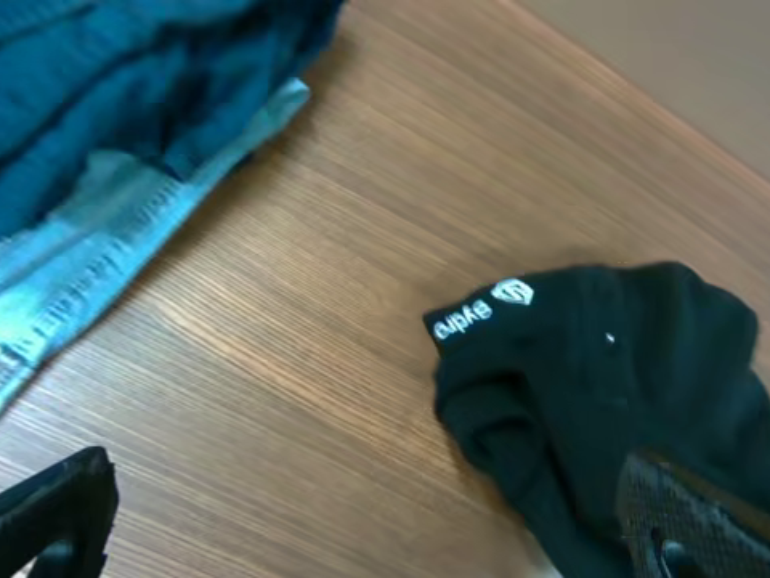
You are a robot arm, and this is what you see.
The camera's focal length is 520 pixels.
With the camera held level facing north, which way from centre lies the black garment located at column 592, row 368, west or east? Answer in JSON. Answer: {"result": "east"}
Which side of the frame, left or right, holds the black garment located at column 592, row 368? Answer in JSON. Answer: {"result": "right"}
